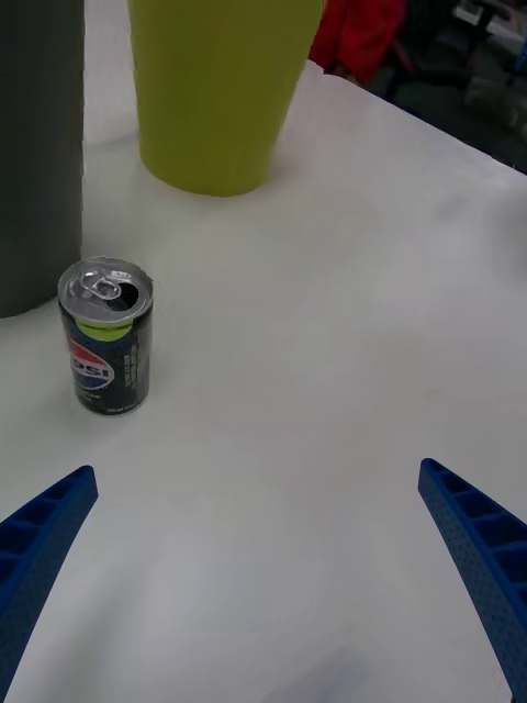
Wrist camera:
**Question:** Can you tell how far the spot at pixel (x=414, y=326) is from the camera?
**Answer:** 449 mm

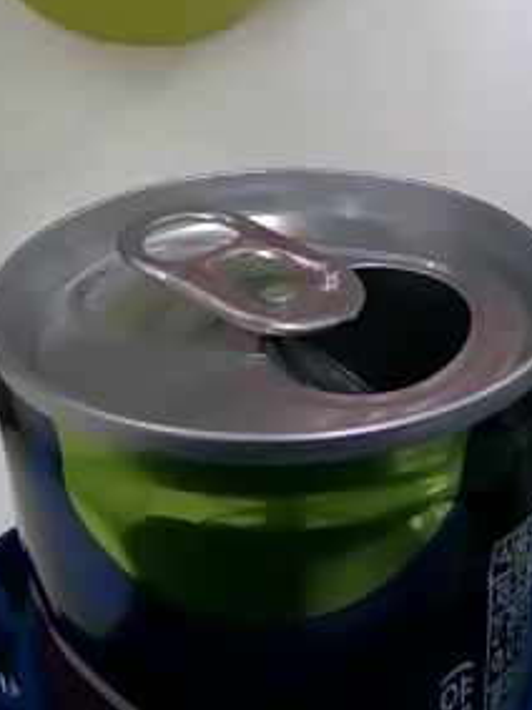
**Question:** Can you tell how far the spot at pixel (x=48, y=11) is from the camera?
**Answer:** 444 mm

